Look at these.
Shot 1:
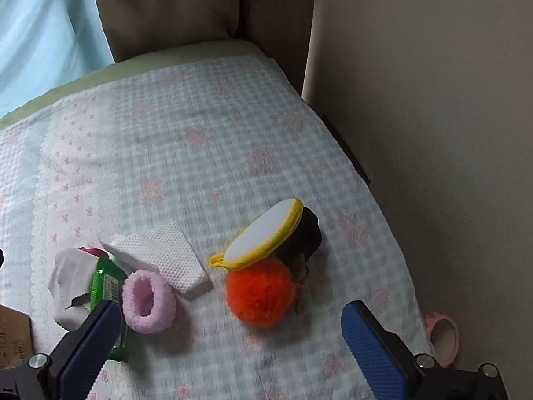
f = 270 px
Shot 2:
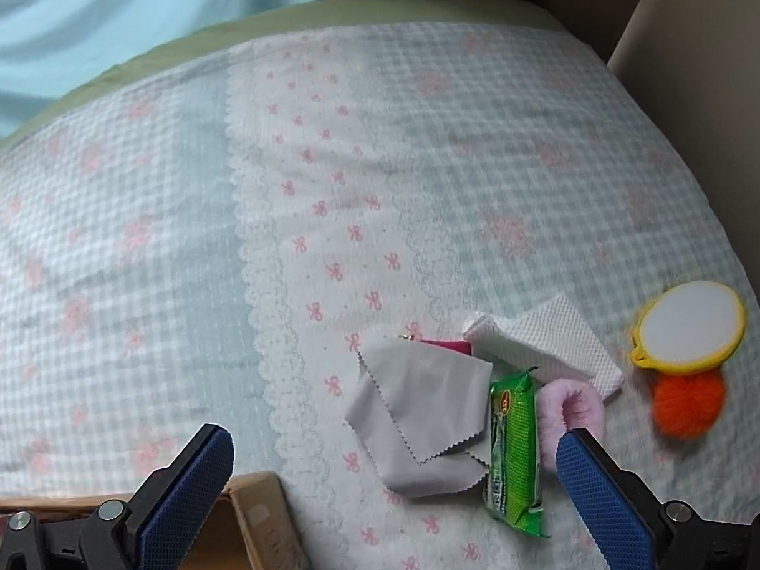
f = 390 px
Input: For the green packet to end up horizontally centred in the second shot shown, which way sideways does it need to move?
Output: left
